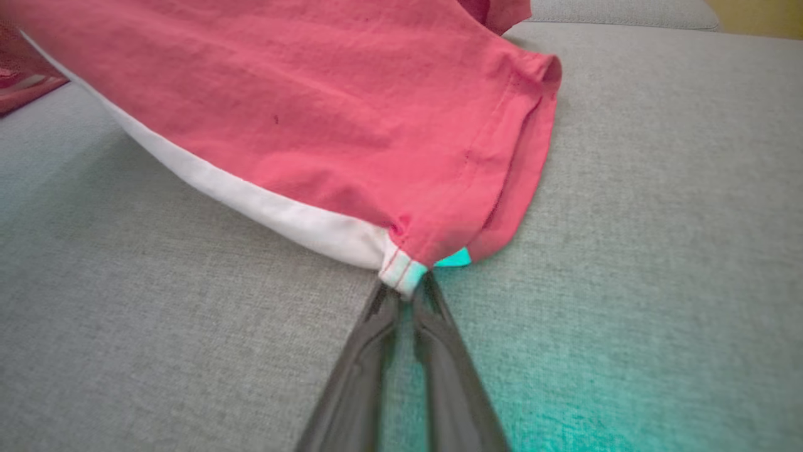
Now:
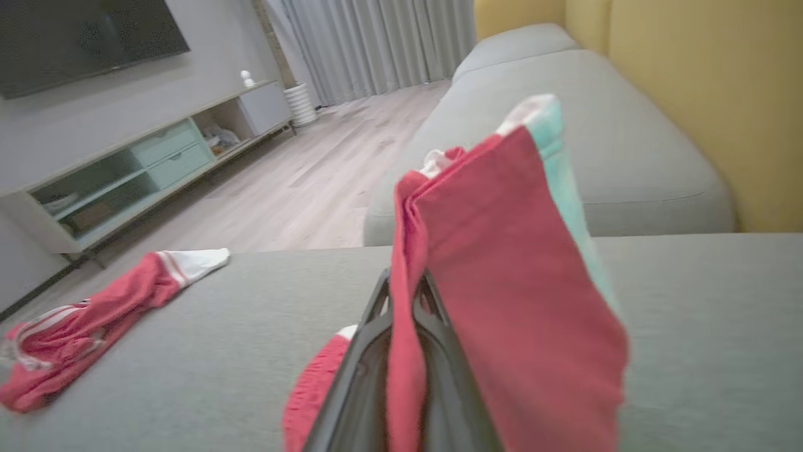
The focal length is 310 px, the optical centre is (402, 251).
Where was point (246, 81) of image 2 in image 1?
out of view
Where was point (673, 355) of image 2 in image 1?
[714, 55]
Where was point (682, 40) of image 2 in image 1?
out of view
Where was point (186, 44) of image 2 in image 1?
out of view
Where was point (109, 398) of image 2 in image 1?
[72, 105]
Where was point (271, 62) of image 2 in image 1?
out of view
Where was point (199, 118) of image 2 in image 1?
out of view
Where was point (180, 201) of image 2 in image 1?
hidden
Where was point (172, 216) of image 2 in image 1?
hidden
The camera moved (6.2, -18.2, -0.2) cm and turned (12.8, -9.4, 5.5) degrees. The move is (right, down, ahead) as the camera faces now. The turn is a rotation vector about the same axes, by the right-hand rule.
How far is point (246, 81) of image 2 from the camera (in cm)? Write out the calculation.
Same point in image 1: out of view, so can't triangulate
Estimated depth ≈ 259.9 cm
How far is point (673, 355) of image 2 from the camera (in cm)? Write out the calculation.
Same point in image 1: (714, 55)
Lens distortion: too large to triangulate
Estimated depth ≈ 19.5 cm
